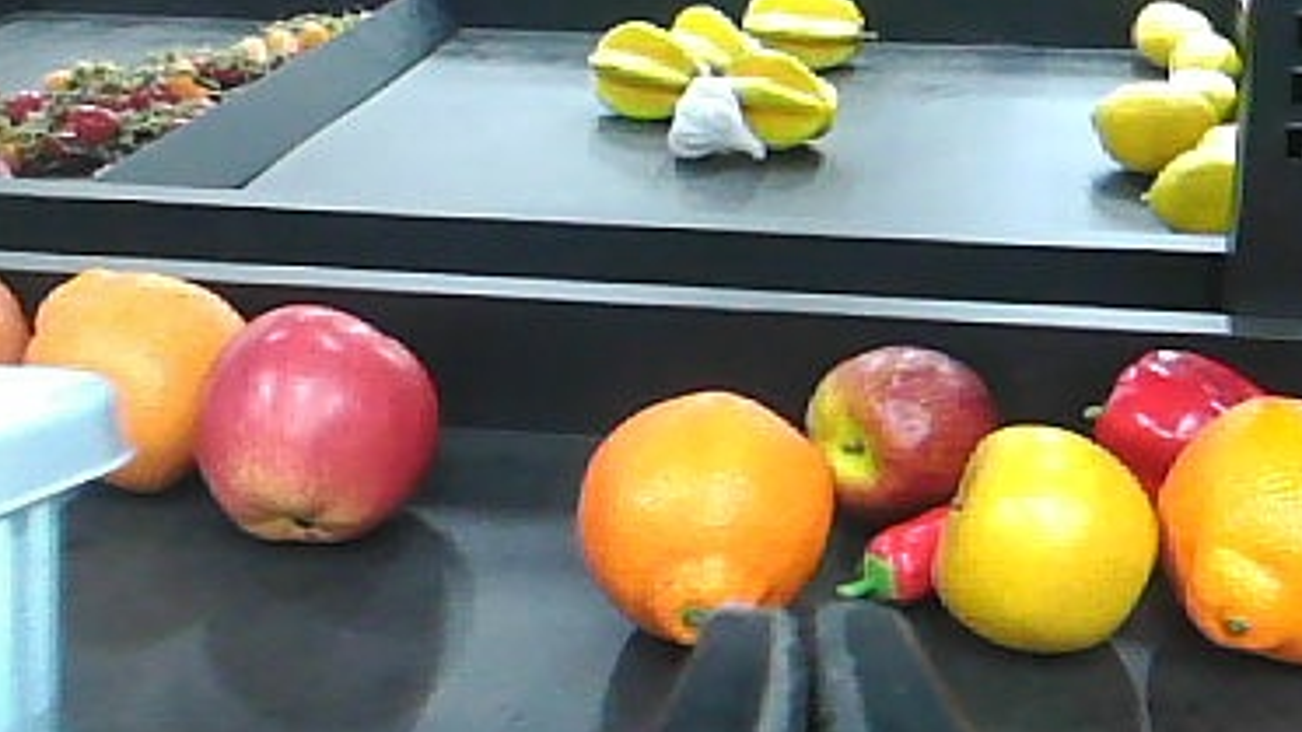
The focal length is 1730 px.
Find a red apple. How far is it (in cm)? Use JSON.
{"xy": [313, 443], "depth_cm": 66.9}
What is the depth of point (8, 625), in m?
0.378
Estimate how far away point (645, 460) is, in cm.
61.5
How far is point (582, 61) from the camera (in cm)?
148.2
